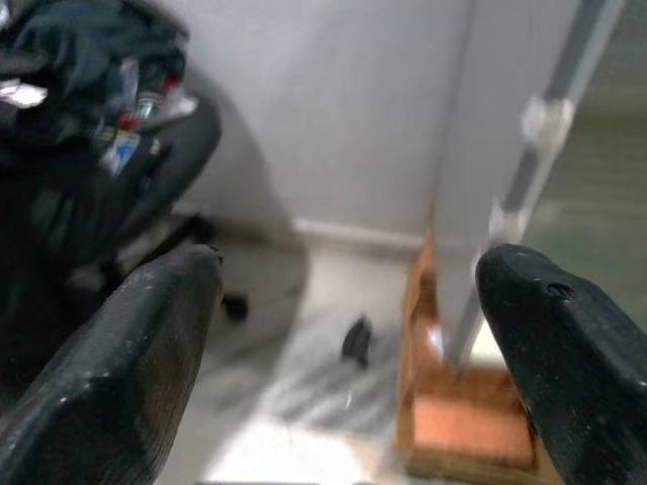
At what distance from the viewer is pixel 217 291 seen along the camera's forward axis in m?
0.10

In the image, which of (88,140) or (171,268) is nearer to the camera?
(171,268)

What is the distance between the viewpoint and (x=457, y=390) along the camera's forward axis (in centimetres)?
77.2

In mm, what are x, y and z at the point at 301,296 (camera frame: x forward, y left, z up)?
(1051, 60, -139)

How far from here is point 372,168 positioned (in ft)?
3.14

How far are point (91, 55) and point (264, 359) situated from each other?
2.184 feet

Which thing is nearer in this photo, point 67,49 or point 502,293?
point 502,293

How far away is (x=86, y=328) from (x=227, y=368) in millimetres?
905

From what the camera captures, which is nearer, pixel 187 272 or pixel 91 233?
pixel 187 272

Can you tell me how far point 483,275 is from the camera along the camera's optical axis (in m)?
0.10

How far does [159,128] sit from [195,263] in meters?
0.71

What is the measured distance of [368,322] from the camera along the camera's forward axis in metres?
1.00

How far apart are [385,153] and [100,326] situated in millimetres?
907

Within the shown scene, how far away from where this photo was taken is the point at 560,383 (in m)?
0.07

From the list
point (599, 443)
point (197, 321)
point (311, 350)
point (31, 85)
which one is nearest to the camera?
point (599, 443)

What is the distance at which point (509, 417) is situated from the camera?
2.524 feet

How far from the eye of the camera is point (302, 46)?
2.717 feet

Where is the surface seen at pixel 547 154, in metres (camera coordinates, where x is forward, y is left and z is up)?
(0.384, -0.209, 0.083)

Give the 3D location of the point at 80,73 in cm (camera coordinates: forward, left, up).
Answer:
(61.5, 36.8, 25.4)

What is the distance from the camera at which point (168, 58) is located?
2.409 feet

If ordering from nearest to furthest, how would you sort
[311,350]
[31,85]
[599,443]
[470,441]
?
1. [599,443]
2. [31,85]
3. [470,441]
4. [311,350]

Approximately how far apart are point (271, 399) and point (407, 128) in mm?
646

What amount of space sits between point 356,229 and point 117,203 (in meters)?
0.64
